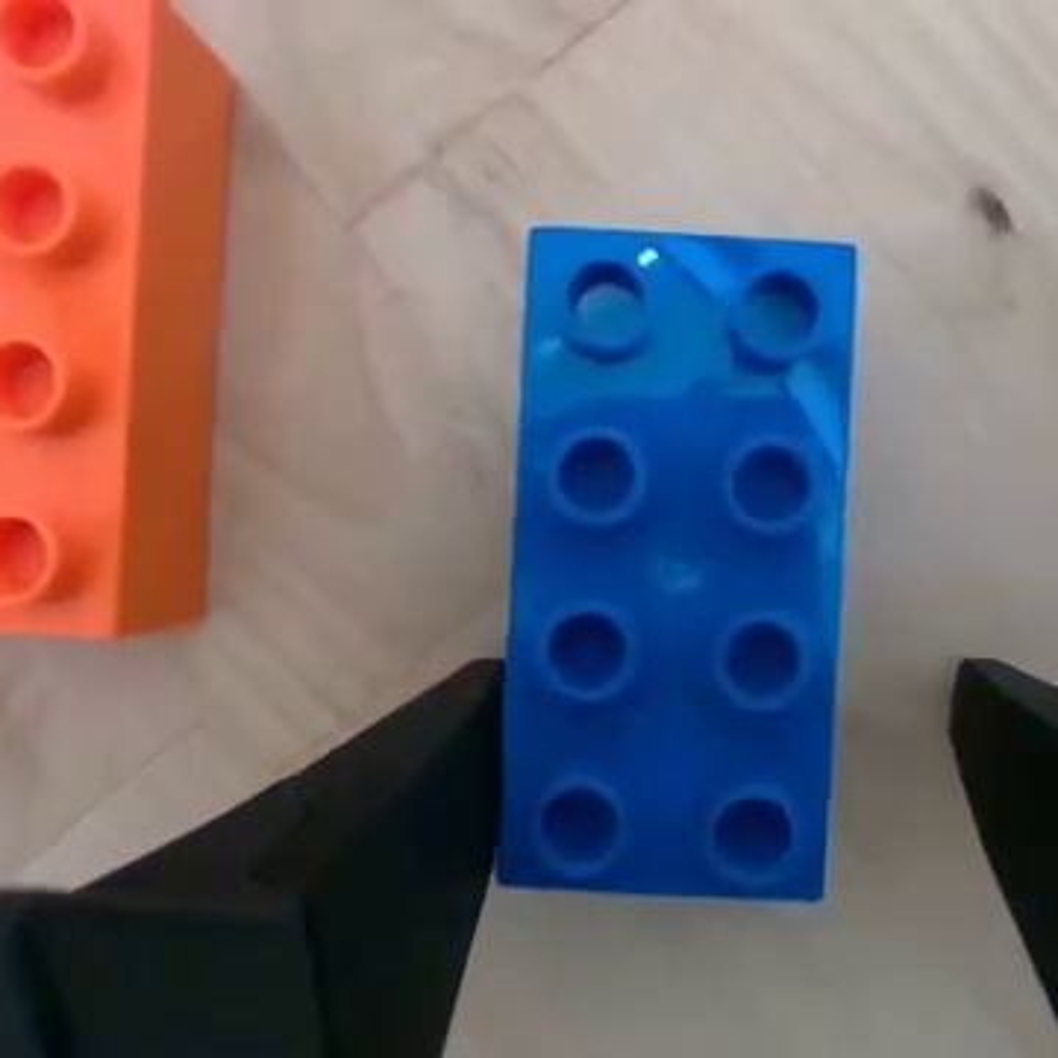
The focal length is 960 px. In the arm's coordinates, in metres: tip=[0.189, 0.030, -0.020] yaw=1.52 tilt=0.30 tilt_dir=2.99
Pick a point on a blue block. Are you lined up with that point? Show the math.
Blue block: pixel (680, 559)
Going straight down, the gripper lands at: (729, 697)
Gap right in the image ≈ -0.008 m
Gap up in the image ≈ 0.018 m
Image right, in the arm's axes = (cos(yaw), sin(yaw)) = (cos(1.52), sin(1.52)) = (0.051, 0.999)
Image up, in the arm's axes = (-sin(yaw), cos(yaw)) = (-0.999, 0.051)
Move = gap right × image right + gap up × image up = -0.008 × (0.051, 0.999) + 0.018 × (-0.999, 0.051) = (-0.018, -0.007) m
New position = tip + move = (0.189, 0.030) + (-0.018, -0.007) = (0.171, 0.023) m
Distance to move = √((-0.018)² + (-0.007)²) = 0.019 m
Lined up (within 0.02 m)? 0.019 < 0.02, so yes
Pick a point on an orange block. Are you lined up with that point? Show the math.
Orange block: pixel (4, 324)
Going straight down, the gripper lands at: (729, 697)
Gap right in the image ≈ -0.068 m
Gap up in the image ≈ 0.039 m
Image right, in the arm's axes = (cos(yaw), sin(yaw)) = (cos(1.52), sin(1.52)) = (0.051, 0.999)
Image up, in the arm's axes = (-sin(yaw), cos(yaw)) = (-0.999, 0.051)
Move = gap right × image right + gap up × image up = -0.068 × (0.051, 0.999) + 0.039 × (-0.999, 0.051) = (-0.042, -0.066) m
New position = tip + move = (0.189, 0.030) + (-0.042, -0.066) = (0.147, -0.036) m
Distance to move = √((-0.042)² + (-0.066)²) = 0.078 m
Lined up (within 0.02 m)? 0.078 ≥ 0.02, so no
